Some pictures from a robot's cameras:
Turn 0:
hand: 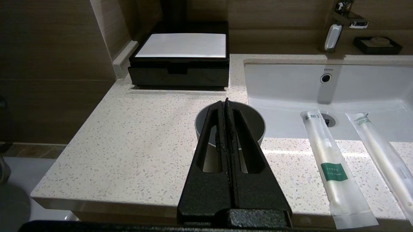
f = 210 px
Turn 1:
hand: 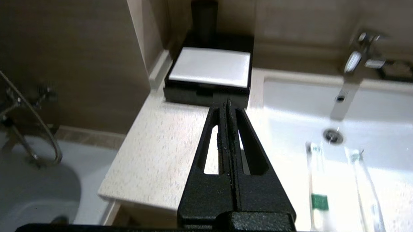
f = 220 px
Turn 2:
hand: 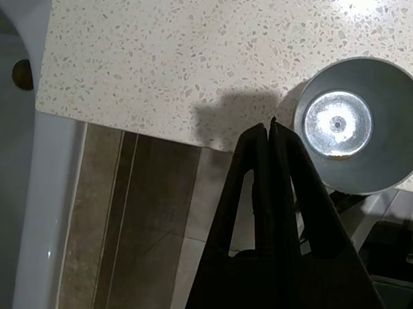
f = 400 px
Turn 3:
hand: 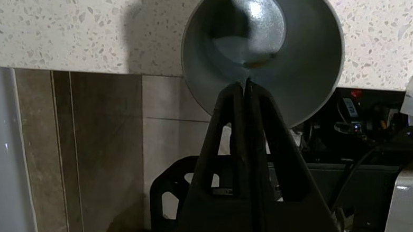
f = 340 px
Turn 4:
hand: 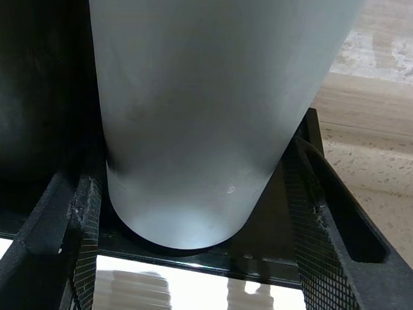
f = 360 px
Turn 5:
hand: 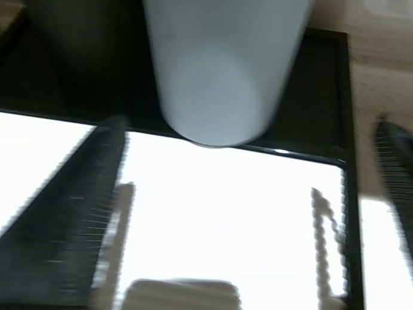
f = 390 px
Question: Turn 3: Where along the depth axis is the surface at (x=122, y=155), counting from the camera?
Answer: 104.3 centimeters.

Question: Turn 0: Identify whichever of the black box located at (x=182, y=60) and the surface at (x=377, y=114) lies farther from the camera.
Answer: The surface at (x=377, y=114).

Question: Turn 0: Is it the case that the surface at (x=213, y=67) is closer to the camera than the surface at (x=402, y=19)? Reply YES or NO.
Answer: YES.

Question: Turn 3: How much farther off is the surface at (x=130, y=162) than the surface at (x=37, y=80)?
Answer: 58.7 centimeters.

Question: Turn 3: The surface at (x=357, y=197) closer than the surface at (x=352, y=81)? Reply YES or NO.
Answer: NO.

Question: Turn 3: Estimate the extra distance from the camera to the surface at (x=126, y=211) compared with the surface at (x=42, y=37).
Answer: 87.3 centimeters.

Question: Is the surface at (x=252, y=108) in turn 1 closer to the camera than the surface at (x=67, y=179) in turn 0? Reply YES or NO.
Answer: NO.

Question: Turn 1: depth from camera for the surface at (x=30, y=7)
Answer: 49.3 centimeters.

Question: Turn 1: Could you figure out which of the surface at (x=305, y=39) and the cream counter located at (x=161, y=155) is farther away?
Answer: The surface at (x=305, y=39).

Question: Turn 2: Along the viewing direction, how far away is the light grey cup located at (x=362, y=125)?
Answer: 31.4 centimeters.

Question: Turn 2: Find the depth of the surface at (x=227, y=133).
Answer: 34.1 centimeters.

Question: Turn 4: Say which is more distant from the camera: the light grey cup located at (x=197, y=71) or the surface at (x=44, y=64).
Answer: The surface at (x=44, y=64).

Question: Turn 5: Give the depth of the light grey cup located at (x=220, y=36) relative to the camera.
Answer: 14.2 centimeters.

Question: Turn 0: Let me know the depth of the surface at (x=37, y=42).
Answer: 46.8 centimeters.

